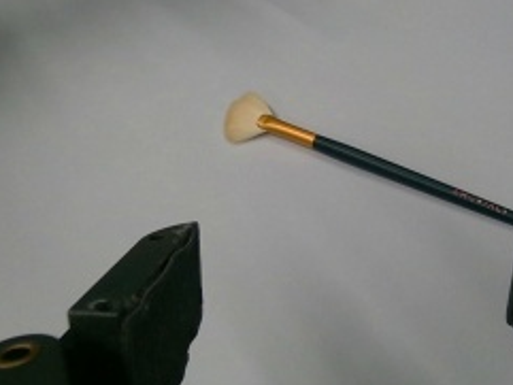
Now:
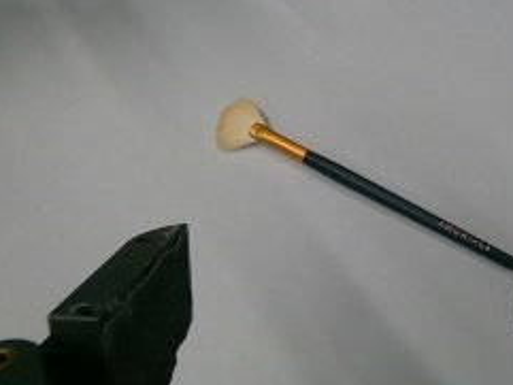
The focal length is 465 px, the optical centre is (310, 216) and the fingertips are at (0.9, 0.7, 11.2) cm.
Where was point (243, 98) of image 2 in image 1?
[249, 93]
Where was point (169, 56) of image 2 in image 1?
[173, 61]
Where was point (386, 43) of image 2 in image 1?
[384, 39]
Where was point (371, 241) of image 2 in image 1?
[386, 216]
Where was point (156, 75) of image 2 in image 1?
[161, 78]
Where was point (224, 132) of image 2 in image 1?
[232, 126]
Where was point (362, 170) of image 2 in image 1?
[372, 149]
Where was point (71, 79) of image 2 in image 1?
[77, 86]
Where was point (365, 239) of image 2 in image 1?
[379, 214]
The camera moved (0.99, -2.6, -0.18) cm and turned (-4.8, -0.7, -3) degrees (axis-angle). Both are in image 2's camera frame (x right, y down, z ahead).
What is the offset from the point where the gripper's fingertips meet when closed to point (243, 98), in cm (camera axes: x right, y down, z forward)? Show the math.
Same point in image 1: (249, 93)
Lens distortion: small
Without the rotation = (249, 93) rotated by (4.8, 0.7, 3) degrees = (261, 48)
Shift in y = 48 − 98 = -50 px
Pixels from centre = 48 − 216 = -168 px
Depth = (focal length × move down − pixels from centre × move ahead) / shift = (465 × (-2.6) − (-168) × (-0.18)) / (-50) = (-1209 − 30.24) / (-50) = -1239.24 / (-50) = 24.8 cm
Right of the camera = (x − centre x) × depth / focal length = (243 − 310) × 24.8 / 465 = -3.6 cm
Down from the camera = (y − centre y) × depth / focal length = (98 − 216) × 24.8 / 465 = -6.3 cm
From the fingertips = (right, down, depth) − fingertips = (-3.6, -6.3, 24.8) − (0.9, 0.7, 11.2) = (-4.5, -7.0, 13.6) cm
Between the fingers? no
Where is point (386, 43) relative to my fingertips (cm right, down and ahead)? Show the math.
Same point in image 1: (384, 39)
Lens distortion: small
Without the rotation = (384, 39) rotated by (4.8, 0.7, 3) degrees = (403, -3)
Shift in y = -3 − 43 = -46 px
Pixels from centre = -3 − 216 = -219 px
Depth = (focal length × move down − pixels from centre × move ahead) / shift = (465 × (-2.6) − (-219) × (-0.18)) / (-46) = (-1209 − 39.42) / (-46) = -1248.42 / (-46) = 27.1 cm
Right of the camera = (x − centre x) × depth / focal length = (386 − 310) × 27.1 / 465 = 4.4 cm
Down from the camera = (y − centre y) × depth / focal length = (43 − 216) × 27.1 / 465 = -10.1 cm
From the fingertips = (right, down, depth) − fingertips = (4.4, -10.1, 27.1) − (0.9, 0.7, 11.2) = (3.5, -10.8, 15.9) cm
Between the fingers? no
